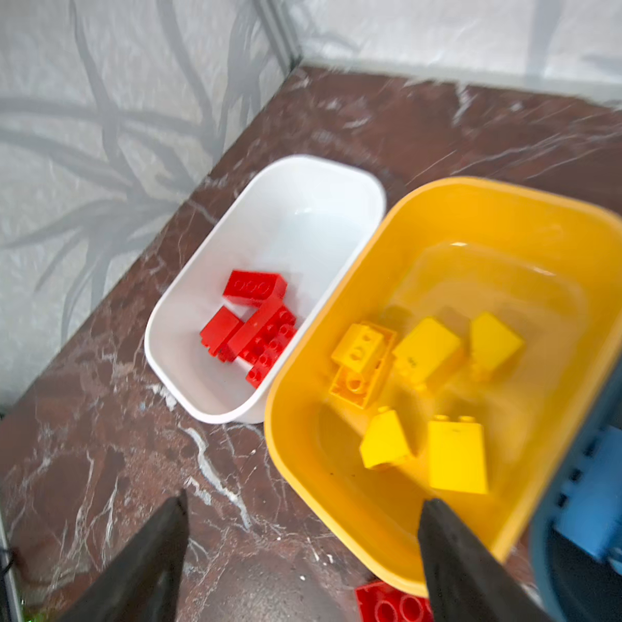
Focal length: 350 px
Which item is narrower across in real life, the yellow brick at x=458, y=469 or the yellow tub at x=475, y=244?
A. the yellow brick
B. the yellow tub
A
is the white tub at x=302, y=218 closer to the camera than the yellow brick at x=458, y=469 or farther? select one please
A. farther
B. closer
A
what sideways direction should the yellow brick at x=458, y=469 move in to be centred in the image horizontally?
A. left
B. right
A
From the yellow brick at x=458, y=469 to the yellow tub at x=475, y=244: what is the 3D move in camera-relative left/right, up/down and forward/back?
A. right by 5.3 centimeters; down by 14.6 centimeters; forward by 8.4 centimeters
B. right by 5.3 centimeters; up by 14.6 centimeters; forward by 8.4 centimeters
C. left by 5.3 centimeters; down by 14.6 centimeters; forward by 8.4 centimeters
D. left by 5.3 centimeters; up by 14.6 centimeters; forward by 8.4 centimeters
B
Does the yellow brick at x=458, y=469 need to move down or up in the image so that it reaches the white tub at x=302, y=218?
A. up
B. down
A
